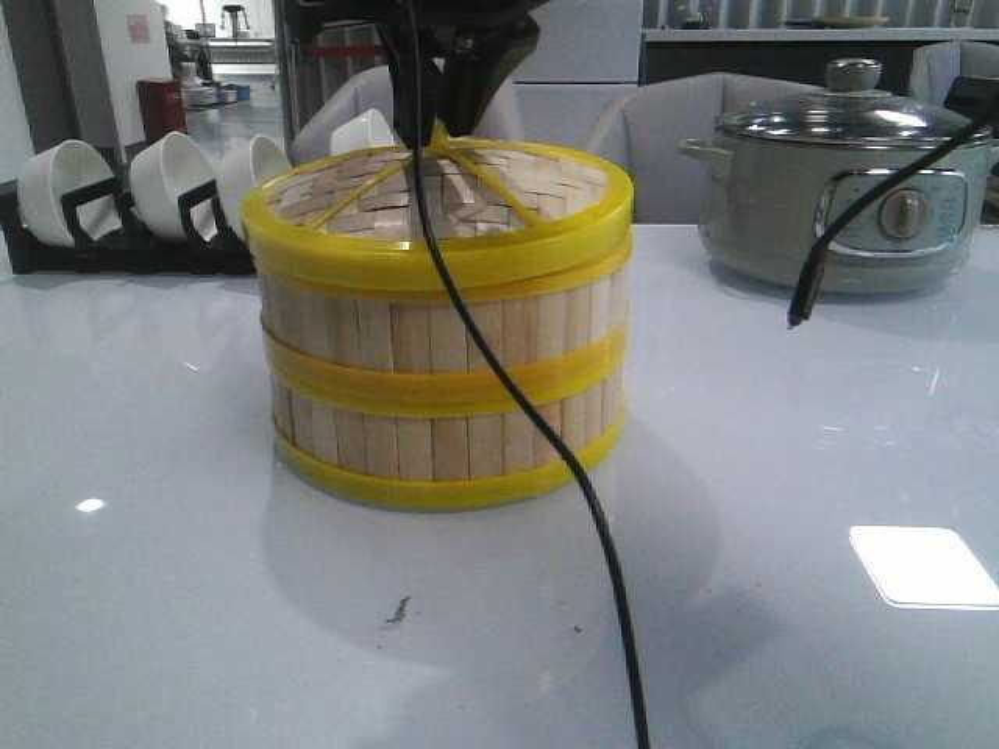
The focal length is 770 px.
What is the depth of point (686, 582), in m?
0.354
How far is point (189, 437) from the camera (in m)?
0.478
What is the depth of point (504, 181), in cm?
39.9
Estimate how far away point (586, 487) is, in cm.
42.6
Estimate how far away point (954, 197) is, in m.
0.636
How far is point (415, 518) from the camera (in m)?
0.400
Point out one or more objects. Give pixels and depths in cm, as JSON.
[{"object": "woven bamboo steamer lid", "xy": [512, 217], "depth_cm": 37.3}, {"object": "grey electric cooking pot", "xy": [781, 172], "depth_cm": 65.9}, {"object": "black bowl rack", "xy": [108, 236], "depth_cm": 84.6}, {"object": "glass pot lid", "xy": [854, 106], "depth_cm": 69.8}]
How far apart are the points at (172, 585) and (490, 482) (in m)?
0.158
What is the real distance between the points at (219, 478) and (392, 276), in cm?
17.6
